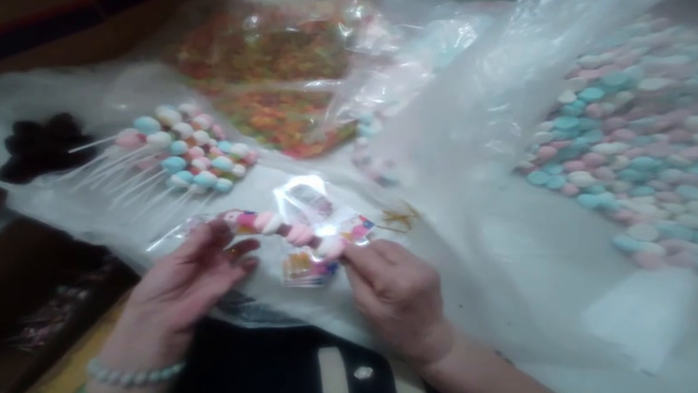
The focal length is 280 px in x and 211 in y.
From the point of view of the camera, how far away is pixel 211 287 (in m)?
0.280

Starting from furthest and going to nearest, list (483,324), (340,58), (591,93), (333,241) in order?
(340,58) > (591,93) > (483,324) > (333,241)

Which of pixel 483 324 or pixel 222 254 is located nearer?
pixel 222 254

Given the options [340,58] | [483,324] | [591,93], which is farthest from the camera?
[340,58]

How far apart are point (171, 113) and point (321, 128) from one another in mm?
220

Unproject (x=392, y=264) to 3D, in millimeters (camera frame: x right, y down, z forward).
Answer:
(35, 76, 266)

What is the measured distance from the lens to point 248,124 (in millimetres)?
426

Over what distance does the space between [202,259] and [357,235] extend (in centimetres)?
18.8

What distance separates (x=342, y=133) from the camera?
1.434 feet

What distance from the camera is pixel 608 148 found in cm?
45.3

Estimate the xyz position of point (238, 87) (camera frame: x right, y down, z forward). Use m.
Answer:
(-0.213, -0.277, 0.473)

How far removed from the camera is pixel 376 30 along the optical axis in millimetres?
463

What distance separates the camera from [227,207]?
1.247ft

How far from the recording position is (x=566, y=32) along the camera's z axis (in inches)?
7.39

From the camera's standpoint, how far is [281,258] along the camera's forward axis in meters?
0.362

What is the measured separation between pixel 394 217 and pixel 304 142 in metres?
0.197

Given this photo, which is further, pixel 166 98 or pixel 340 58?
pixel 340 58

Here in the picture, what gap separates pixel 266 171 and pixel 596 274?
1.539ft

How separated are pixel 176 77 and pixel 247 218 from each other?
42.1 centimetres

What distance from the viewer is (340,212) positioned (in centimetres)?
39.1

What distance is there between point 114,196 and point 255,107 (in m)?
0.280

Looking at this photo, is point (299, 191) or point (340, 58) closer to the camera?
point (299, 191)

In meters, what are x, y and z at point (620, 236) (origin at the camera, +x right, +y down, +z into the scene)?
(0.363, 0.065, 0.448)
